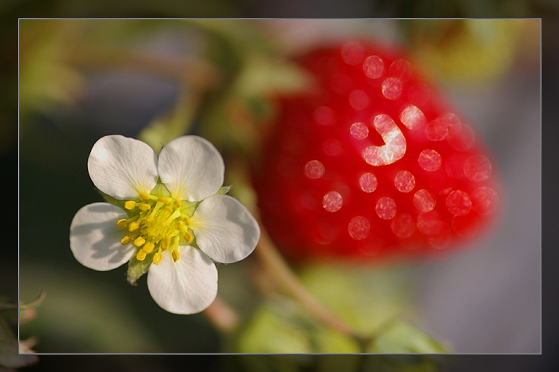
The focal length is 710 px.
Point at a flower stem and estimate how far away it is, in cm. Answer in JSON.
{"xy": [298, 287], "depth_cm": 10.3}
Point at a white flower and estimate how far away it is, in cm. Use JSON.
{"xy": [164, 218], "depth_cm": 7.5}
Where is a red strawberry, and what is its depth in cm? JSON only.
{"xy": [370, 162], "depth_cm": 9.7}
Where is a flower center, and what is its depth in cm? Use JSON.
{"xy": [156, 226], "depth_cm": 7.5}
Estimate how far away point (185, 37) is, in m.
0.10
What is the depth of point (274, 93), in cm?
10.2
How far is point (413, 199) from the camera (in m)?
0.10
